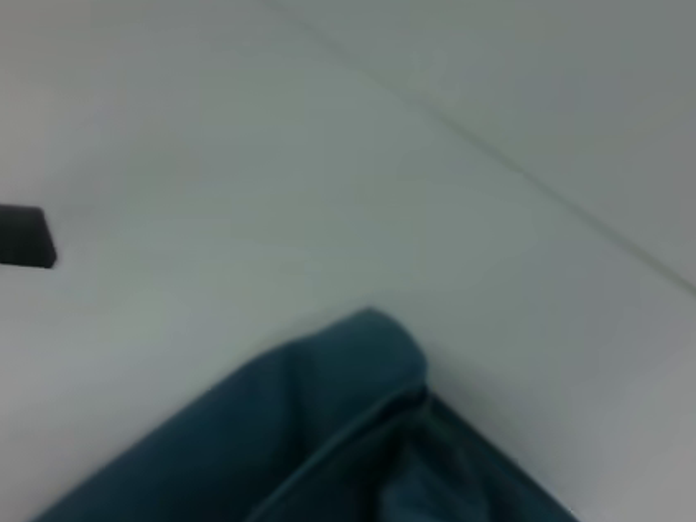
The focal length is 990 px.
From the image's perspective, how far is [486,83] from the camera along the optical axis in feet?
2.03

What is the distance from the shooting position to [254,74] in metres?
0.64

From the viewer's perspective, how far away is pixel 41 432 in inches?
18.19

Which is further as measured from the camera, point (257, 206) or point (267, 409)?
point (257, 206)

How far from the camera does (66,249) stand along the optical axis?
0.54 m

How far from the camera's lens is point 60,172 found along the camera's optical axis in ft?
1.92

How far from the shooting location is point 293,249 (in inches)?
20.80

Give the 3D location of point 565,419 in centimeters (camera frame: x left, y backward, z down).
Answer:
(-9.7, -44.8, 7.1)

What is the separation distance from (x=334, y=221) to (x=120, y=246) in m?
0.12

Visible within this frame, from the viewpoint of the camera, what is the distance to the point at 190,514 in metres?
0.40

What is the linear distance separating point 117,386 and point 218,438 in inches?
3.31

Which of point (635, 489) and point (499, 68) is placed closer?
point (635, 489)

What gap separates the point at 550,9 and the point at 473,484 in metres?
0.37

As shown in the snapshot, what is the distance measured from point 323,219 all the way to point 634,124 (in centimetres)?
19.1

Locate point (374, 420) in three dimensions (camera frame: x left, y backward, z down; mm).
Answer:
(-11, -412, 66)

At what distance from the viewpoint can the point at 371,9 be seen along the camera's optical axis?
683mm

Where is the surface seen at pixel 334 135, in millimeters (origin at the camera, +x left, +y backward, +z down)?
(8, -592, -74)

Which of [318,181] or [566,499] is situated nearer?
[566,499]

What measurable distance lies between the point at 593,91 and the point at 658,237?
0.12 meters

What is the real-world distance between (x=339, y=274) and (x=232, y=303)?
58 millimetres

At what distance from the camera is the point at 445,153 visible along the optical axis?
0.58 meters
